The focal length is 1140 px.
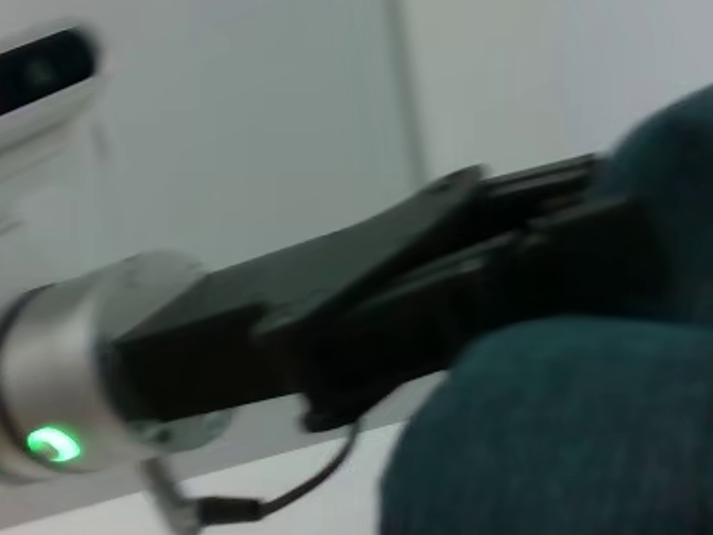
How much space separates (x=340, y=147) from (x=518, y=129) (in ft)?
0.490

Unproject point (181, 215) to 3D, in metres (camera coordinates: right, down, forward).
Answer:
(-0.146, -0.044, 0.953)

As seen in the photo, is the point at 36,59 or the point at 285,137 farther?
the point at 285,137

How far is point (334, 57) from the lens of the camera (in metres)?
0.949

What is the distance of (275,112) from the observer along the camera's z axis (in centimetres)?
94.9

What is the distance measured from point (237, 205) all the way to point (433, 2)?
0.234 metres

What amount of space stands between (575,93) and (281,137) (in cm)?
24.4

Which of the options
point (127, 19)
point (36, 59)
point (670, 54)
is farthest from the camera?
point (127, 19)

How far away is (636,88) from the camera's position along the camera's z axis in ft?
2.612

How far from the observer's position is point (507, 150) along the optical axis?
0.943 m

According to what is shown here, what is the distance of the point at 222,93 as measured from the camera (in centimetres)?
93.7

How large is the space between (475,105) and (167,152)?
0.846 ft

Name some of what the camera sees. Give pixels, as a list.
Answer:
- bag (609,507)

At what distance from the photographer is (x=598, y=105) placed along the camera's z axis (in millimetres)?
846

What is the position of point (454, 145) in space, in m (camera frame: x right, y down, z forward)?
(0.084, -0.105, 0.988)

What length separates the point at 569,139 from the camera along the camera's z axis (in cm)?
89.2

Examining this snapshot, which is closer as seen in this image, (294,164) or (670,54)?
(670,54)

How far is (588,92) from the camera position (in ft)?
2.807
